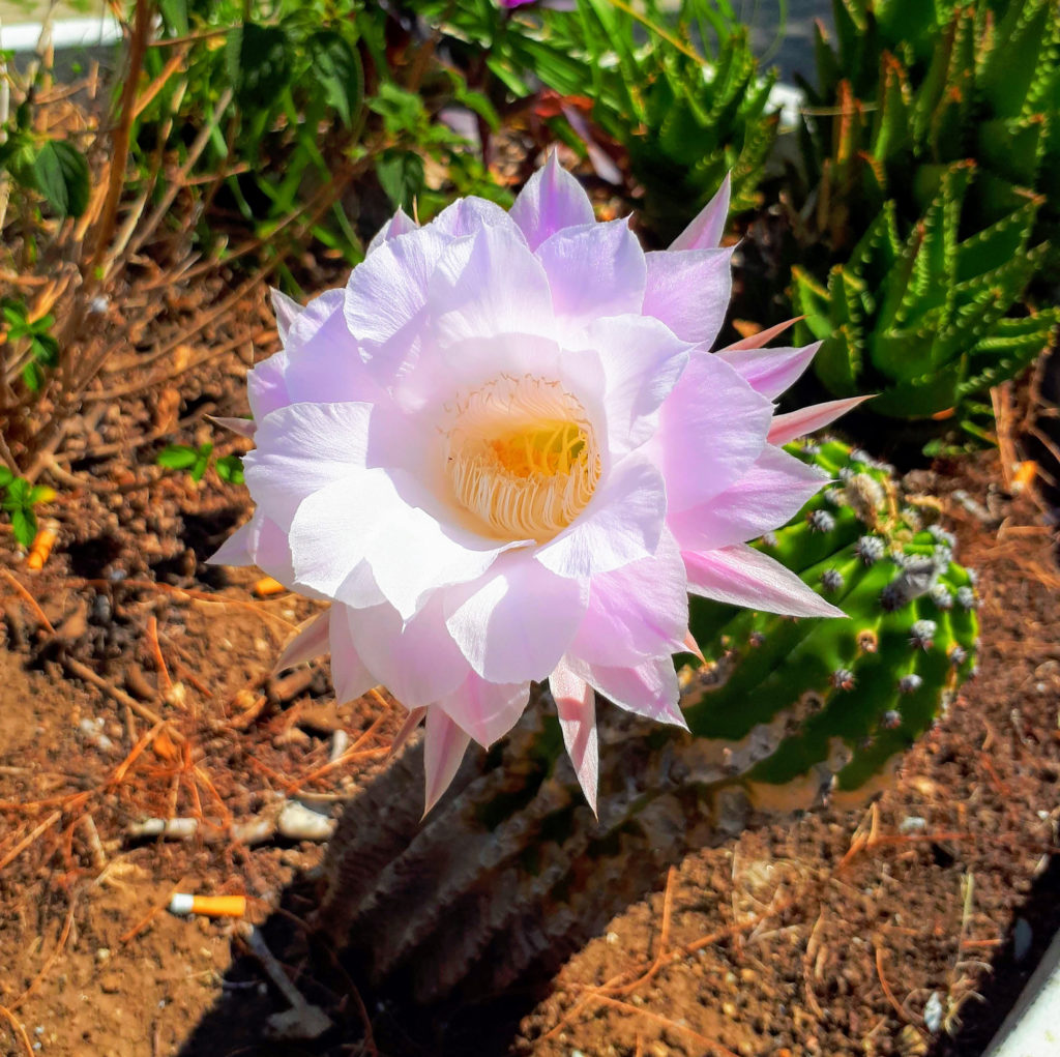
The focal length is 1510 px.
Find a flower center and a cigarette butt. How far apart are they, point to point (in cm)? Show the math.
Flower center: at (524, 456), depth: about 36.4 cm
Cigarette butt: at (208, 906), depth: about 50.0 cm
Gap in the image plane: about 17.7 cm
Depth gap = 50.0 - 36.4 = 13.6 cm
Total distance = sqrt(gap in the image plane^2 + depth gap^2) = sqrt(17.7^2 + 13.6^2) = 22.3 cm
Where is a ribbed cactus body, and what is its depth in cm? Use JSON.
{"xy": [663, 776], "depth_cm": 39.9}
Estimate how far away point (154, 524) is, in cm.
59.8
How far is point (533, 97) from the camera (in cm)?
66.5
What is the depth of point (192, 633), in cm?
57.6
